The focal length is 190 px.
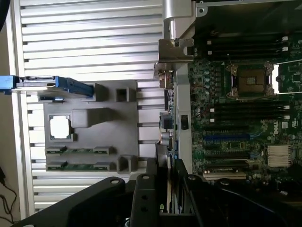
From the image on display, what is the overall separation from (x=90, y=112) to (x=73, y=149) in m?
0.170

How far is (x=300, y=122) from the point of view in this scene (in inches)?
14.93

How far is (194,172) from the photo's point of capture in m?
0.401

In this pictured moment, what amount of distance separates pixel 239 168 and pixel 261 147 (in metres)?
0.064

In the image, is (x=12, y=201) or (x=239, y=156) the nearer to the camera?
(x=239, y=156)

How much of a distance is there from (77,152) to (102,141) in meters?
0.058

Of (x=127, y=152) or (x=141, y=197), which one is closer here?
(x=141, y=197)

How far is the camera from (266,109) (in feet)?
1.247

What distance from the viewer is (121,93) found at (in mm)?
389

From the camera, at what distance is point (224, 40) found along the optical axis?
0.381 m

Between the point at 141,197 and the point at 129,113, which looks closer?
the point at 141,197

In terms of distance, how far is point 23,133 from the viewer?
441mm

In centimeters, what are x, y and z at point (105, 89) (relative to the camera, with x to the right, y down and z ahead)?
(-10.3, -6.0, 41.9)

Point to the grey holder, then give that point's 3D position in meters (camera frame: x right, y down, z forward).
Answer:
(109, 133), at (-0.094, 0.040, 0.422)

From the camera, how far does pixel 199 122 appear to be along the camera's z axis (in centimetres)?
39.5

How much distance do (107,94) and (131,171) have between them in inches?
6.90

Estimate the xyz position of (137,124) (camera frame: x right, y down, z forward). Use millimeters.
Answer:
(-30, 20, 427)

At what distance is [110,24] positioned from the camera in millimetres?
418
